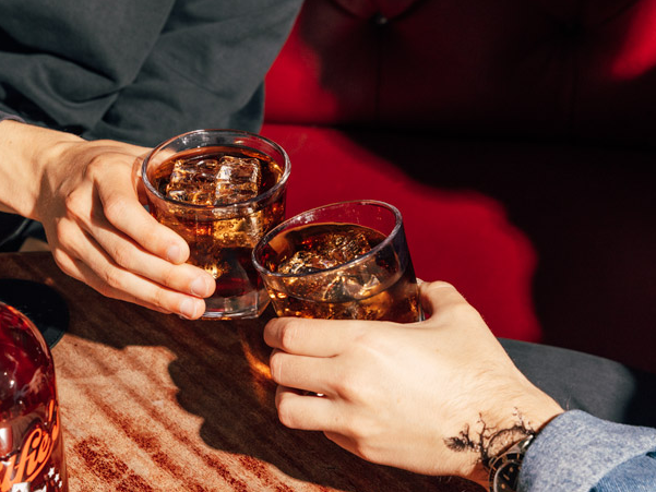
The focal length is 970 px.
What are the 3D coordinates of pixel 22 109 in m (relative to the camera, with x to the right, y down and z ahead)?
(-0.48, -0.21, 1.50)

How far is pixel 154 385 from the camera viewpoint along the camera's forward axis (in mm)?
1047

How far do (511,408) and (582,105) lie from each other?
117cm

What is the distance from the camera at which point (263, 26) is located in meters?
1.64

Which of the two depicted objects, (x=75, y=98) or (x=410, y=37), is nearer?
(x=75, y=98)

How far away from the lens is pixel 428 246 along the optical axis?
1.74 metres

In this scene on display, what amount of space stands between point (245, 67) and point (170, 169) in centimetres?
71

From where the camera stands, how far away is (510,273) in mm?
1691

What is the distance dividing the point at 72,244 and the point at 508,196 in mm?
991

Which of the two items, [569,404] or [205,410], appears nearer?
[205,410]

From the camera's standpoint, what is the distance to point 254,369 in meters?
1.03

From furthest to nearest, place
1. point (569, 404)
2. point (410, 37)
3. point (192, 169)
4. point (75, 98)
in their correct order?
point (410, 37) → point (75, 98) → point (569, 404) → point (192, 169)

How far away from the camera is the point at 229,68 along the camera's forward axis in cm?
162

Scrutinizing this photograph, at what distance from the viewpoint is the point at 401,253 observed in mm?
854

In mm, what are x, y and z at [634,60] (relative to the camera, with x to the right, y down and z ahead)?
(558, -337, 1826)

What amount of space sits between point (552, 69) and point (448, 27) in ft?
0.70

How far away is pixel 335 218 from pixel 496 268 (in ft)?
2.73

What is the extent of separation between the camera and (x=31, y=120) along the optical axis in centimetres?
149

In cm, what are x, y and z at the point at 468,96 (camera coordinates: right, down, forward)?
(27, -29, 192)

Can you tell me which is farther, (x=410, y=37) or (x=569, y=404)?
(x=410, y=37)

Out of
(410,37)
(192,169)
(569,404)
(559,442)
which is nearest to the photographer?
(559,442)

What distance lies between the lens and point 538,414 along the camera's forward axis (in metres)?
0.84

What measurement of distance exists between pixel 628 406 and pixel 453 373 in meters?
0.54
